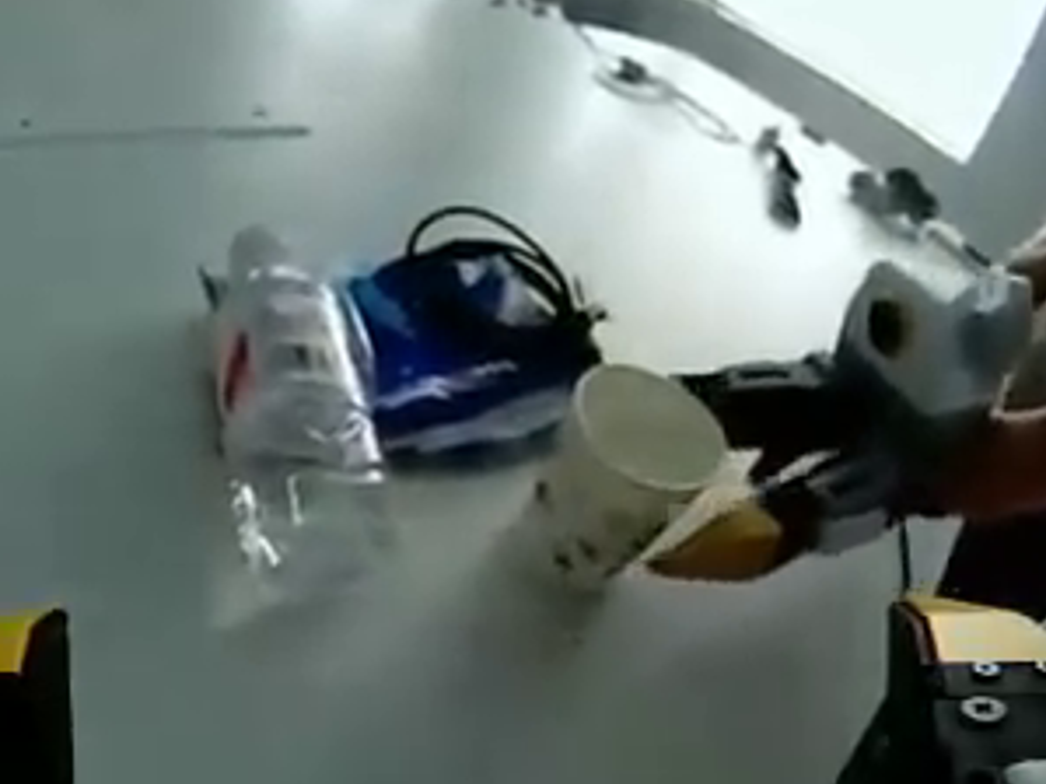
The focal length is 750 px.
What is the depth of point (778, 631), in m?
0.32
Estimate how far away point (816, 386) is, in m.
0.32
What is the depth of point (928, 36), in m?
1.88
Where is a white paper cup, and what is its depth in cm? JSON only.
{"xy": [641, 446], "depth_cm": 27.8}
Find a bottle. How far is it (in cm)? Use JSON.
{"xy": [306, 470], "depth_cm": 24.5}
